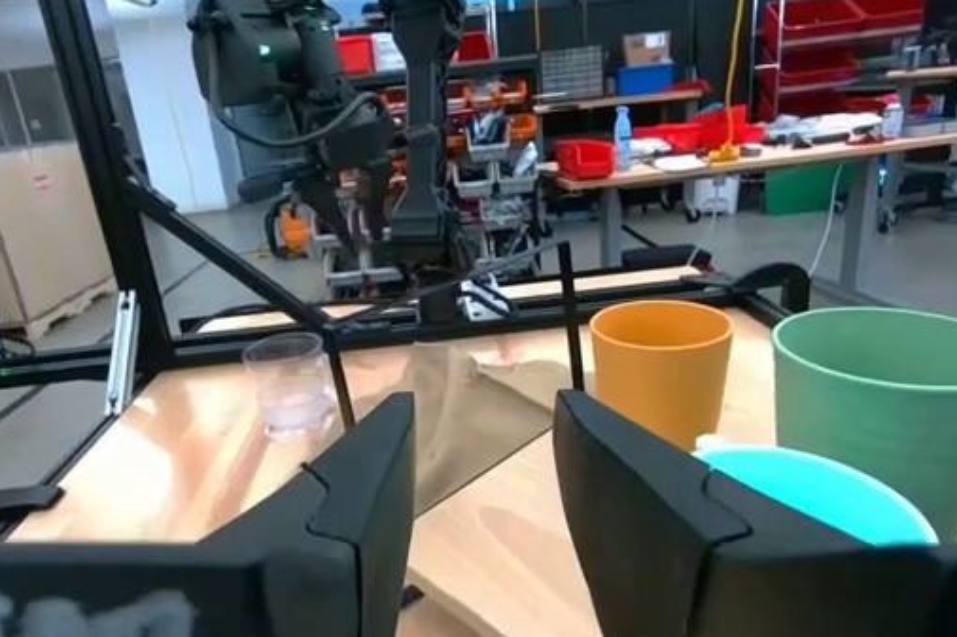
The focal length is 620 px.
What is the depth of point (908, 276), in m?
2.829
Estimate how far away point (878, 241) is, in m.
3.321
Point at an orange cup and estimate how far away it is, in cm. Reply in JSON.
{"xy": [662, 386], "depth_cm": 32.1}
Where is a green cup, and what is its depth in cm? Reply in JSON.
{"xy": [857, 401], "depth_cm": 22.4}
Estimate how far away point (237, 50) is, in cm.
43.5
